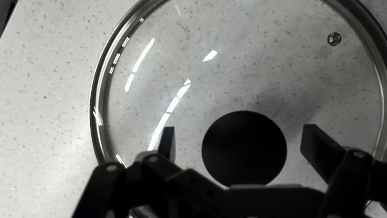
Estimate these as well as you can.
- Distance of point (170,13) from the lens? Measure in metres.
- 0.210 metres
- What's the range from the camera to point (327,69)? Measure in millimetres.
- 207 millimetres
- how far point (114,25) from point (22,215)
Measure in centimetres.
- 24.1 centimetres
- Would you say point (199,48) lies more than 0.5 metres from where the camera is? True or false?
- false
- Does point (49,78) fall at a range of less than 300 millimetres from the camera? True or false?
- true
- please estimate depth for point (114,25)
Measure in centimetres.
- 21.7 centimetres
